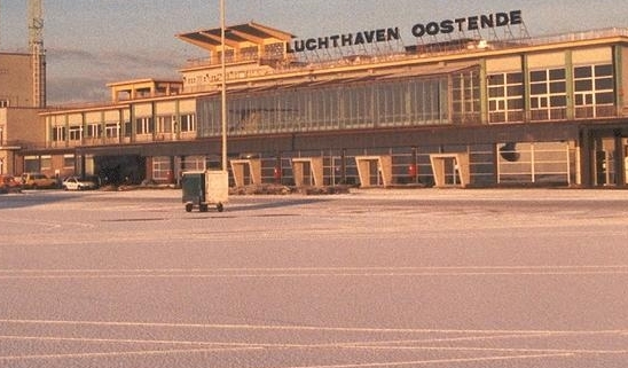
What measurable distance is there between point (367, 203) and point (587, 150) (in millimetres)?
27409

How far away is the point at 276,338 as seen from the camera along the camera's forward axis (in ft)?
39.2

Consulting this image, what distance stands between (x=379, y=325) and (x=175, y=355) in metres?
3.05

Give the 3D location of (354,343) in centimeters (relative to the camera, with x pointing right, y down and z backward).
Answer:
(45, 179, -1166)

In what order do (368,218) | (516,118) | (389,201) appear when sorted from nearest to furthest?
(368,218) → (389,201) → (516,118)

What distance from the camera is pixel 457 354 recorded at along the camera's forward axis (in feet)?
35.8

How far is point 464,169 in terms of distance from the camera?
8060 centimetres

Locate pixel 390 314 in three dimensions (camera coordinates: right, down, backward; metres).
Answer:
(1.01, 1.73, -13.80)

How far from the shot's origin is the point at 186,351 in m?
11.2

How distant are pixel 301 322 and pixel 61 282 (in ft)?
21.2

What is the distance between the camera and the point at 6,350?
37.0 ft

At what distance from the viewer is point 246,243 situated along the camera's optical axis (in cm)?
2692

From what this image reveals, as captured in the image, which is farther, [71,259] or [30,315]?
[71,259]

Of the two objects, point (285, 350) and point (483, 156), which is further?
point (483, 156)

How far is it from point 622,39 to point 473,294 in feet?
205

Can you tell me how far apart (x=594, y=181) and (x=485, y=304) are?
64.4 metres

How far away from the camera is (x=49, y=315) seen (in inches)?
545

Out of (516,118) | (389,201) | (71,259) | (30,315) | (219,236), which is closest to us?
(30,315)

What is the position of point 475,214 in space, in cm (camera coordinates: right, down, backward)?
(622, 119, -4017)

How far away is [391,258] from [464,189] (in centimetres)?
5601

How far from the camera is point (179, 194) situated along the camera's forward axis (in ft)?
255

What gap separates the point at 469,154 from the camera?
80561 millimetres

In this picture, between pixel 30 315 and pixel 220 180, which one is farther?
pixel 220 180
